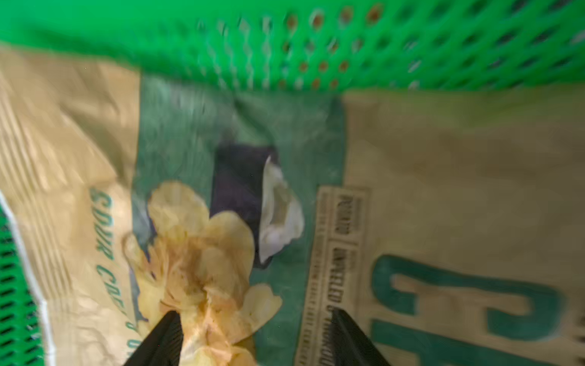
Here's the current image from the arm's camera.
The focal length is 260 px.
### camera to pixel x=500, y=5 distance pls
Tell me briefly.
Pixel x=500, y=5 lies at roughly 68 mm from the camera.

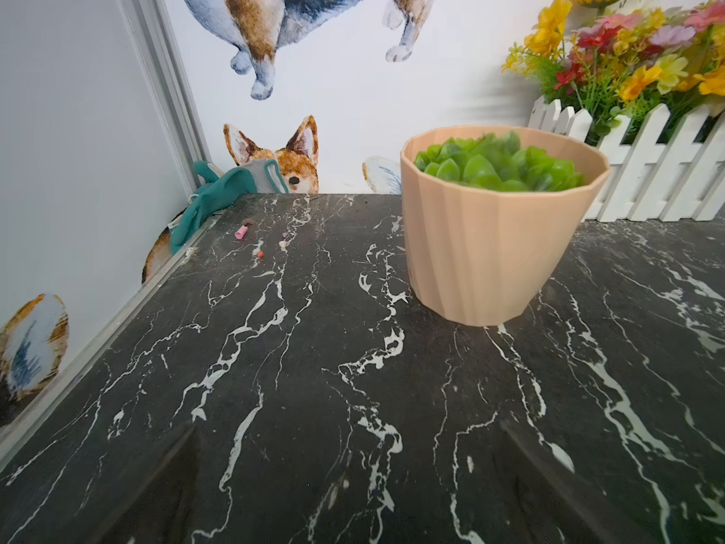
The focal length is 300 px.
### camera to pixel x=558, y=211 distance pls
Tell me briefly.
Pixel x=558, y=211 lies at roughly 180 mm from the camera.

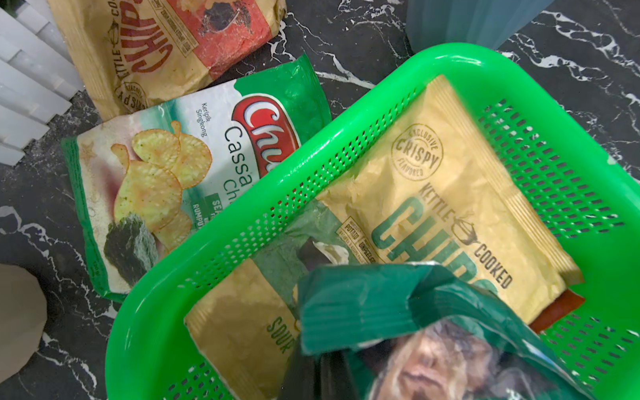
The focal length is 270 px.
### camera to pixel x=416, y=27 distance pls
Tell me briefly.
Pixel x=416, y=27 lies at roughly 286 mm from the camera.

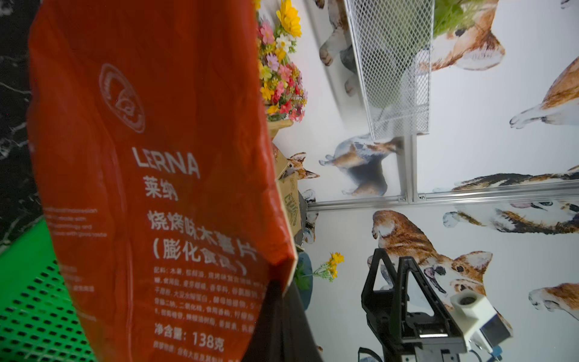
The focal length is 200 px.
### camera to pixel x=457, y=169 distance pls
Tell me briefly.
Pixel x=457, y=169 lies at roughly 640 mm from the camera.

